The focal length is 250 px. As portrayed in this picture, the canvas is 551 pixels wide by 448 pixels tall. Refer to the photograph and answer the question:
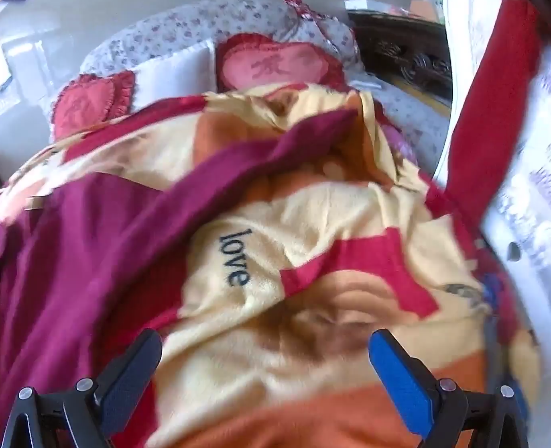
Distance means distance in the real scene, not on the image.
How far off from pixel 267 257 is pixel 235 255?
0.087 feet

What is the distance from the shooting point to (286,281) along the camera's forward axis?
19.7cm

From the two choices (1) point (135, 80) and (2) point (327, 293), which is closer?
(2) point (327, 293)

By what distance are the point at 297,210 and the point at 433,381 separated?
0.613 ft

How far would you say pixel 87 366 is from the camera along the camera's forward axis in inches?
4.95

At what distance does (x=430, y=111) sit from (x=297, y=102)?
441mm

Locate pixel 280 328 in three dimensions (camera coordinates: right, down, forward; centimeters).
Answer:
(0.4, 7.9, 17.8)

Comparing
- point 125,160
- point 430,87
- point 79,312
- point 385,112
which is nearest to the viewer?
point 79,312

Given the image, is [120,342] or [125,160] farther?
[125,160]

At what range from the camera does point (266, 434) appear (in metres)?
0.11

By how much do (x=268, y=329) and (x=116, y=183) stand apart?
0.746 ft

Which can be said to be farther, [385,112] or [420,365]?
[385,112]

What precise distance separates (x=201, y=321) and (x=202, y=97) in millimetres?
455

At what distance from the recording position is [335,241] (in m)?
0.21

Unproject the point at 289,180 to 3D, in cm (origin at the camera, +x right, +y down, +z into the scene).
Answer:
(1.5, -4.7, 26.1)

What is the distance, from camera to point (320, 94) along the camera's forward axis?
411 mm

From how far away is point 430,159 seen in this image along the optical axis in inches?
16.59

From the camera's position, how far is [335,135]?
323 millimetres

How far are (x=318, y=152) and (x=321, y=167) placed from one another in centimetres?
4.7

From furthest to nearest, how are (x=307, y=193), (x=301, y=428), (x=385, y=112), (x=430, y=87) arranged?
(x=430, y=87) → (x=385, y=112) → (x=307, y=193) → (x=301, y=428)

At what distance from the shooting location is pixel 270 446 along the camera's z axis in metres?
0.11

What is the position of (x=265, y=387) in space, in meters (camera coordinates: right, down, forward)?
(-0.005, 0.106, 0.136)

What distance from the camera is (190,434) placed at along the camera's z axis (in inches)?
4.24
